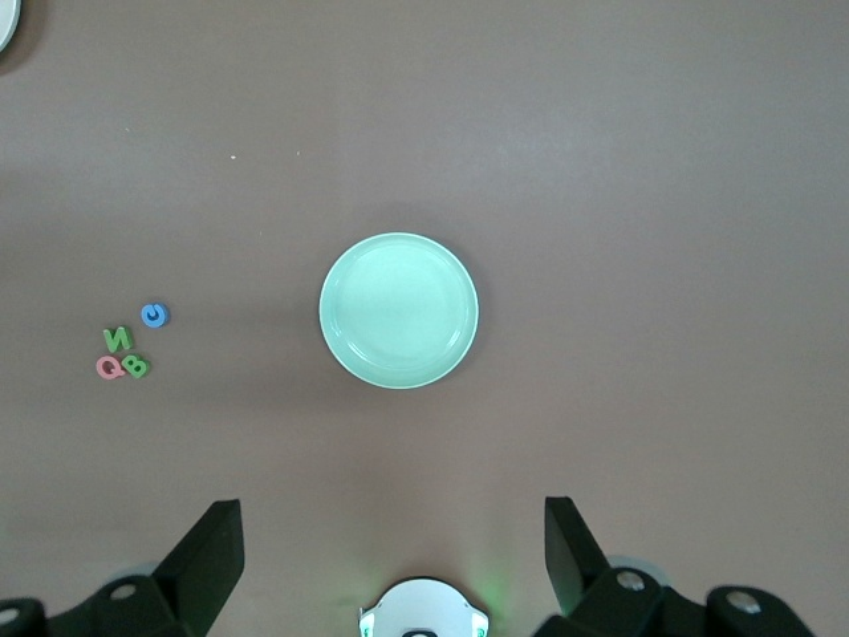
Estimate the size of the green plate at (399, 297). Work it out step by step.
Real size ≈ 19.8 cm
Opposite edges: (320, 310), (478, 310)
Size in pixels = 478 - 320 = 158 px
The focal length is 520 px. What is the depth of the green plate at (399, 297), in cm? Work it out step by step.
Depth = focal length · real size / size in pixels = 520 · 19.8 / 158 = 65.2 cm
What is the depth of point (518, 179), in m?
0.630
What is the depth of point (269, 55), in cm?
60.9
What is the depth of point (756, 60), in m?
0.595
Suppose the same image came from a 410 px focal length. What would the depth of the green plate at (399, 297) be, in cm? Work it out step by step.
Depth = focal length · real size / size in pixels = 410 · 19.8 / 158 = 51.4 cm
